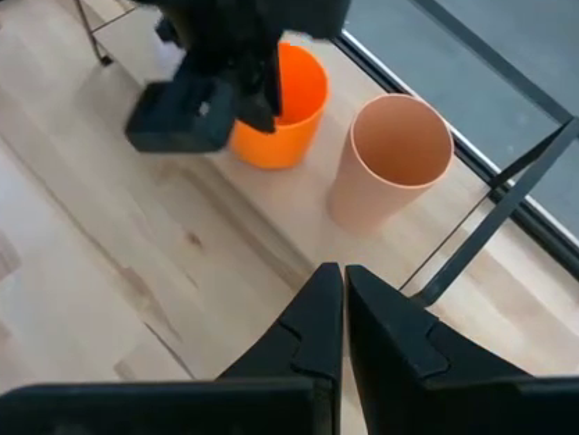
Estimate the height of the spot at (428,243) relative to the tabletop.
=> 44mm
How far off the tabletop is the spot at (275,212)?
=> 43mm
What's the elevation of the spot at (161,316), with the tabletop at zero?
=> 0mm
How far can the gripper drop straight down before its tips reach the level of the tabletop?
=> 335mm
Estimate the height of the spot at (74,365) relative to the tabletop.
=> 0mm
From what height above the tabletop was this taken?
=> 440mm
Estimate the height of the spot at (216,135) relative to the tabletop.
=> 241mm
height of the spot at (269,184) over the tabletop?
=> 44mm
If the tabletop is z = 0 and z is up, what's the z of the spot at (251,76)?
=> 221mm
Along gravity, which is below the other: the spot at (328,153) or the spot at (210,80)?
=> the spot at (328,153)
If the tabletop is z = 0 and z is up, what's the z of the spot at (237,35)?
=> 242mm
